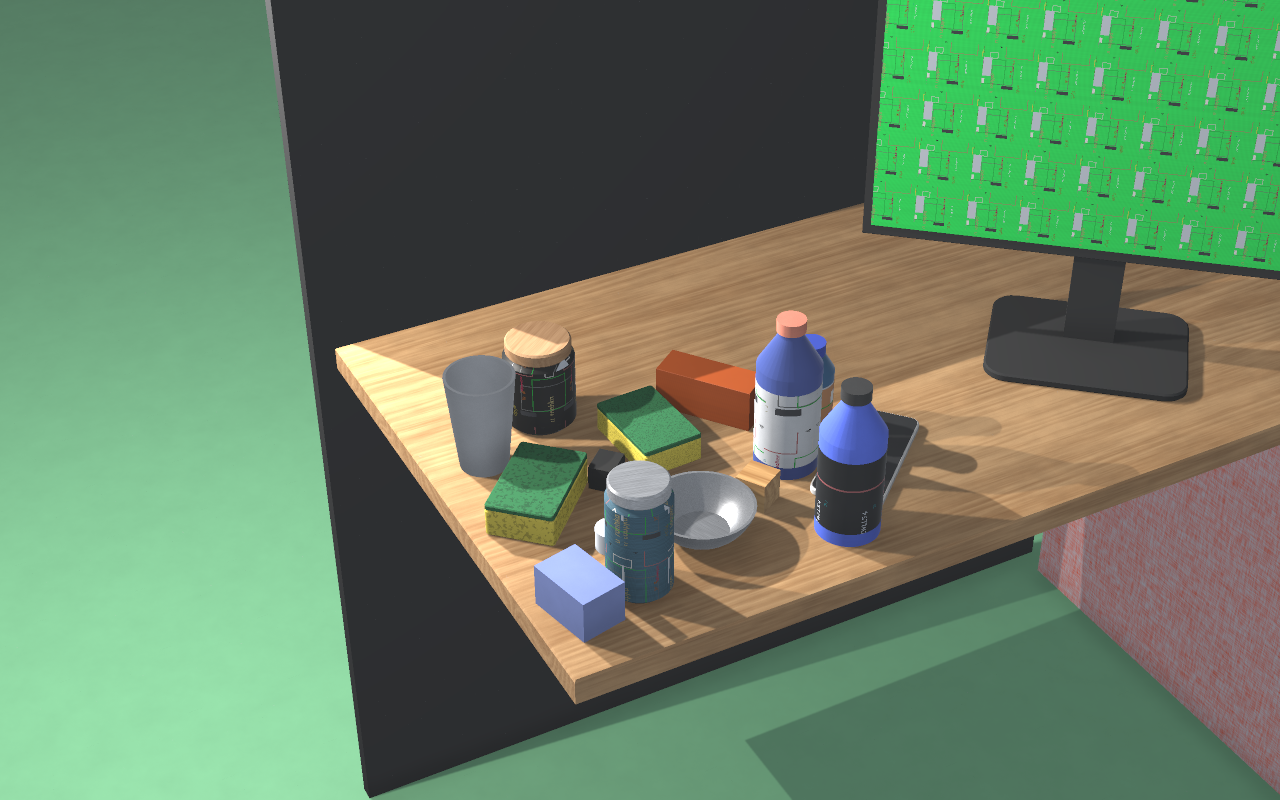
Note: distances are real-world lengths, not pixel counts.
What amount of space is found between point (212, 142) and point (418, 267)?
7.111 ft

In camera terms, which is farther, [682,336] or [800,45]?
[800,45]

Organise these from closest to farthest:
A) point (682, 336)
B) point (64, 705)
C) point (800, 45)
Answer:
point (682, 336) < point (800, 45) < point (64, 705)

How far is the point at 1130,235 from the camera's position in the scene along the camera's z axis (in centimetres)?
205.2

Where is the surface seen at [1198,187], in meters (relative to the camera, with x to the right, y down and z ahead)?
(0.583, -0.222, 2.002)

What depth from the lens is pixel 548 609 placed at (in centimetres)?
178.7

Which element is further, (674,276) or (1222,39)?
(674,276)

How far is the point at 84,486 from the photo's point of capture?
3.216m

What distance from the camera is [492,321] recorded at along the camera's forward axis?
2.205 metres

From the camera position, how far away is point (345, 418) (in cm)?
228.4

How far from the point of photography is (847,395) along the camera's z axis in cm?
179.1

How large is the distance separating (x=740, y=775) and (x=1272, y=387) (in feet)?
3.155

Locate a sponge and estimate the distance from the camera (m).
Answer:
[536, 493], 1.880 m

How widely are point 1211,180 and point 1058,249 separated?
0.177 meters

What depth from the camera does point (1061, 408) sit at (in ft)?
6.749

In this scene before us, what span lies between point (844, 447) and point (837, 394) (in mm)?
284

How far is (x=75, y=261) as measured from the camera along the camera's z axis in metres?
3.819

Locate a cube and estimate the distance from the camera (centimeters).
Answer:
[761, 483], 189.8 centimeters

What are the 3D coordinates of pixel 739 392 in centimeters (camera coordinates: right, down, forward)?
(10.4, -0.8, 200.3)
